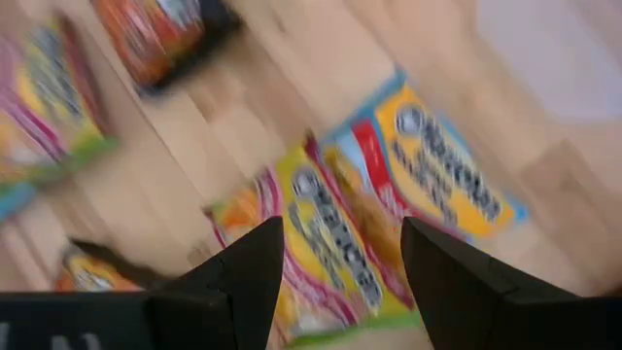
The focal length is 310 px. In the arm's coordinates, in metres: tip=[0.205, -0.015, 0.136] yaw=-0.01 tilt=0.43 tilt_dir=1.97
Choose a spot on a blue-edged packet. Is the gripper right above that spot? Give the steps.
Blue-edged packet: at (447, 175)
Going straight down, the gripper lands at: (359, 211)
Error right in the picture ≈ 0.060 m
Error up in the picture ≈ 0.024 m
Picture right, in the arm's axes = (cos(yaw), sin(yaw)) = (cos(-0.01), sin(-0.01)) = (1.000, -0.010)
Picture up, in the arm's axes = (-sin(yaw), cos(yaw)) = (0.010, 1.000)
Move = error right × picture right + error up × picture up = 0.060 × (1.000, -0.010) + 0.024 × (0.010, 1.000) = (0.060, 0.023) m
Goal = tip + move = (0.205, -0.015) + (0.060, 0.023) = (0.265, 0.008) m
Length of the move = √(0.060² + 0.023²) = 0.064 m
Lined up (within 0.02 m)? 0.064 ≥ 0.02, so no
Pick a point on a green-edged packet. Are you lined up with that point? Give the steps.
Green-edged packet: at (330, 244)
Going straight down, the gripper lands at: (359, 211)
Error right in the picture ≈ -0.017 m
Error up in the picture ≈ -0.020 m
Picture right, in the arm's axes = (cos(yaw), sin(yaw)) = (cos(-0.01), sin(-0.01)) = (1.000, -0.010)
Picture up, in the arm's axes = (-sin(yaw), cos(yaw)) = (0.010, 1.000)
Move = error right × picture right + error up × picture up = -0.017 × (1.000, -0.010) + (-0.020) × (0.010, 1.000) = (-0.017, -0.020) m
Goal = tip + move = (0.205, -0.015) + (-0.017, -0.020) = (0.188, -0.035) m
Length of the move = √((-0.017)² + (-0.020)²) = 0.026 m
Lined up (within 0.02 m)? 0.026 ≥ 0.02, so no
